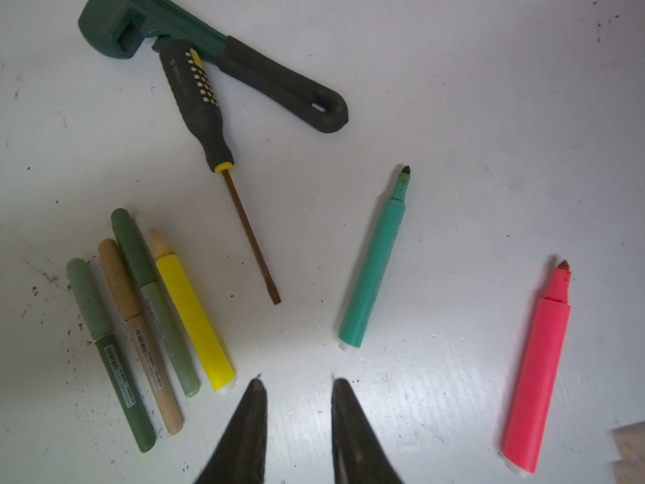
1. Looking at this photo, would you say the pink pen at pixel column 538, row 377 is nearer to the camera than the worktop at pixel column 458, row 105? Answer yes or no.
Yes.
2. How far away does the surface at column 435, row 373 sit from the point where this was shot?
Around 18.2 cm.
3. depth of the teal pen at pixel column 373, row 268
Around 17.7 cm.
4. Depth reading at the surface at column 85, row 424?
Around 18.3 cm.
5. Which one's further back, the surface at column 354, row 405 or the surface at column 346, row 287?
The surface at column 346, row 287.
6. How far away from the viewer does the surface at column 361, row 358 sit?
Around 18.3 cm.
